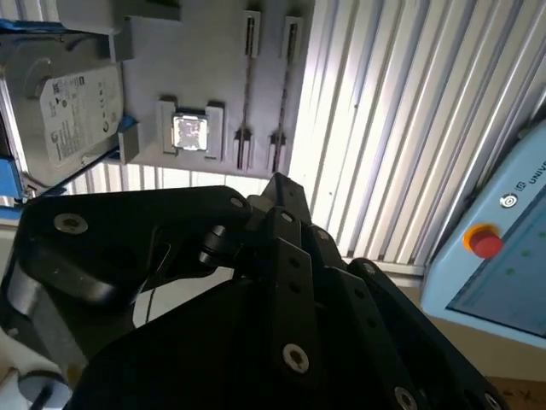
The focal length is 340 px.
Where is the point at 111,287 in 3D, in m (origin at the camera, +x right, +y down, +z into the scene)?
(-0.032, 0.016, 0.066)

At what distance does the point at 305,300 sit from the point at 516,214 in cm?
37.1

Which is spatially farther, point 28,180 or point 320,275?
point 28,180

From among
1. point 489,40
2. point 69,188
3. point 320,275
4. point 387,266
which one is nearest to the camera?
point 320,275

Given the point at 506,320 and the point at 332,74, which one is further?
the point at 506,320

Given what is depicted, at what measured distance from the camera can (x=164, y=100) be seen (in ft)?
1.057

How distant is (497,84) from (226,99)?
263 mm

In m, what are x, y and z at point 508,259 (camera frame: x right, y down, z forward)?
(0.272, 0.063, 0.385)

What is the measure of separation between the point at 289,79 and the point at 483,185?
246mm

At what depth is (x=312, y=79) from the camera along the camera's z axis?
1.067 ft

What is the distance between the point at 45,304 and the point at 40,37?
0.212 m

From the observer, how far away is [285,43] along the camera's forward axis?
0.284 meters

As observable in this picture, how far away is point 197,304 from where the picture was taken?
7.4cm

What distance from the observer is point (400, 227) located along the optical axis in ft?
1.317

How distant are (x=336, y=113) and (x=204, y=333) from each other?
12.08 inches

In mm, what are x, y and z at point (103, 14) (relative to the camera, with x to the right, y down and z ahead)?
(-89, -101, 177)

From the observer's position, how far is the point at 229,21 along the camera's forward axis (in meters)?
0.296

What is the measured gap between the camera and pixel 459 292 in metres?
0.409

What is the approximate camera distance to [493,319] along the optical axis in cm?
43.5

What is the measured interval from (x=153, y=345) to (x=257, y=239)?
0.184ft

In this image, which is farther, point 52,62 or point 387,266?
point 387,266

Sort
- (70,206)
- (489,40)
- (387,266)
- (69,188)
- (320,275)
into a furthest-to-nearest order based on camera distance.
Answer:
1. (387,266)
2. (69,188)
3. (489,40)
4. (320,275)
5. (70,206)

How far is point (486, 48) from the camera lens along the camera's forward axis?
0.309 m
